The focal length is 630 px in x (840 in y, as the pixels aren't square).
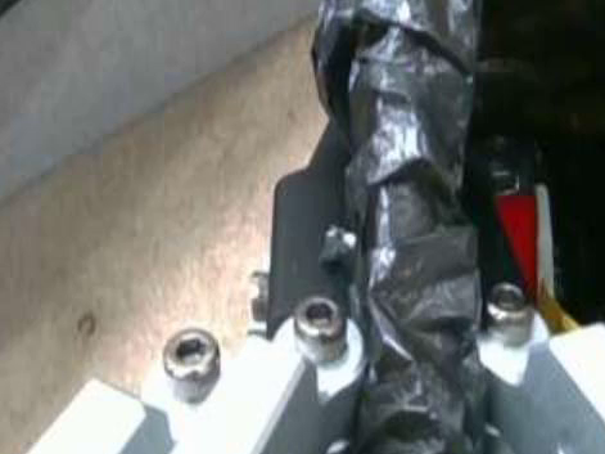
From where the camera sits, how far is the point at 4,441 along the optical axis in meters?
0.491

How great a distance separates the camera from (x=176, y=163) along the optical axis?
1.778ft

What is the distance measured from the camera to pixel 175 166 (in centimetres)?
54.1

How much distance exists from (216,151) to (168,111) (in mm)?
59

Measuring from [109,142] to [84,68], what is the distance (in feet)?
0.260

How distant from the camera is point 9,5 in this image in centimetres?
41.0

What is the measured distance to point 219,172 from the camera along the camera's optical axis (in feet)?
1.724

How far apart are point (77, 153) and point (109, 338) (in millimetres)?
137

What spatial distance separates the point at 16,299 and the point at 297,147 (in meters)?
0.263

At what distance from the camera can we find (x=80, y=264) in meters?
0.530

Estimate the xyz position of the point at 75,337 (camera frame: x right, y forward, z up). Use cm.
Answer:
(-18.5, 50.9, -6.7)

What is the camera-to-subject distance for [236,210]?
50.7cm

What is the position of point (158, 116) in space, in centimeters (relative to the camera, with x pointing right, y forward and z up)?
(-12.9, 55.7, 7.5)

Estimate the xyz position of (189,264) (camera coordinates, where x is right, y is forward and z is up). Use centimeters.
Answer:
(-9.0, 49.8, -2.2)

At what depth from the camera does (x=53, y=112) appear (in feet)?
1.673

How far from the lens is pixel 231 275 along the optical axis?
490 millimetres

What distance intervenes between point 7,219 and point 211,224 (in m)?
0.207

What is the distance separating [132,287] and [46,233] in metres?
0.108
